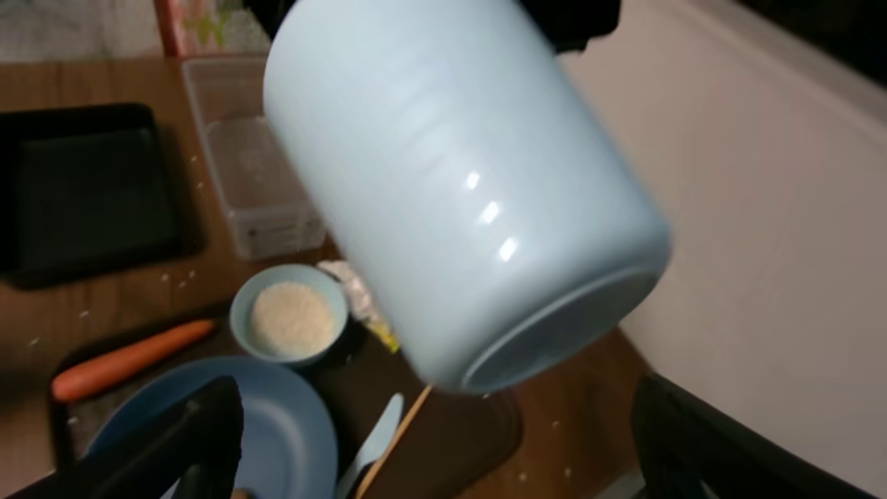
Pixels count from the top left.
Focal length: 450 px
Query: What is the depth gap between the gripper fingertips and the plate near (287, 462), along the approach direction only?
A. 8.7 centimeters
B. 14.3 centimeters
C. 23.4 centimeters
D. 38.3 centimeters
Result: C.
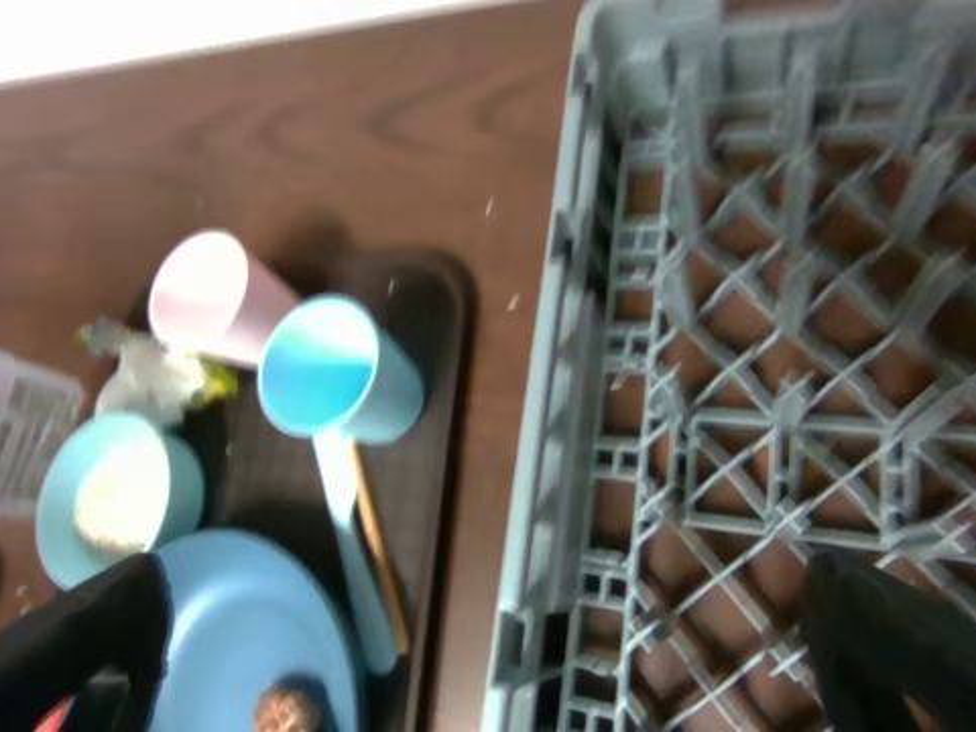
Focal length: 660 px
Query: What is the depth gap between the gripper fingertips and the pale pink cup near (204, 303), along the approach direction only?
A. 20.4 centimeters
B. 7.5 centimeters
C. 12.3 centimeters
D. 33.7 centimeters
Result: D.
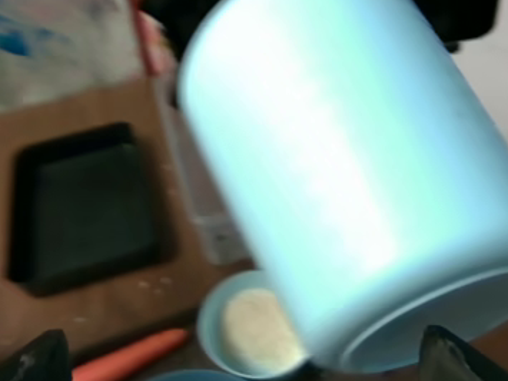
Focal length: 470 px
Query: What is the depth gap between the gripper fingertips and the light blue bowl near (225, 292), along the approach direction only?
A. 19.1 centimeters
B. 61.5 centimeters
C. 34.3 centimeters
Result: C.
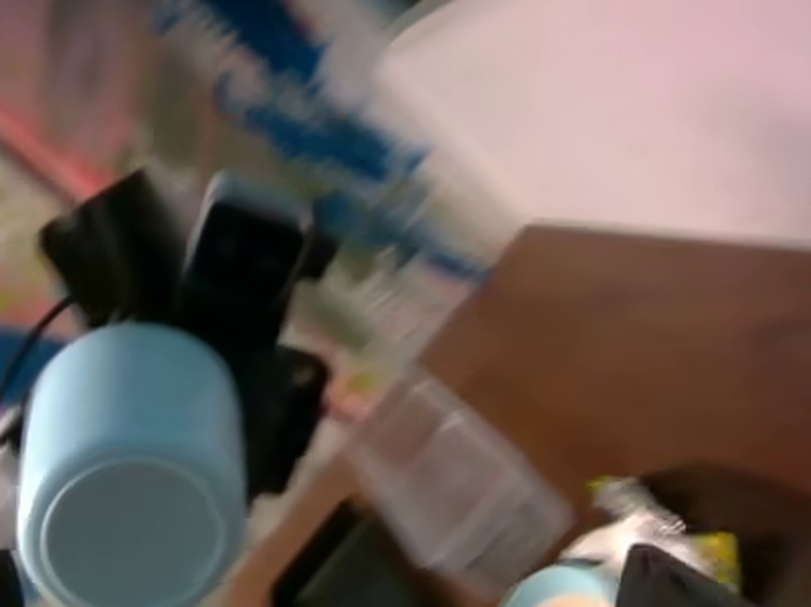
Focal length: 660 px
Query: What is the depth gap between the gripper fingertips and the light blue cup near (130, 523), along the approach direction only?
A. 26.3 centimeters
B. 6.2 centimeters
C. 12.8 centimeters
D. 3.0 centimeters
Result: B.
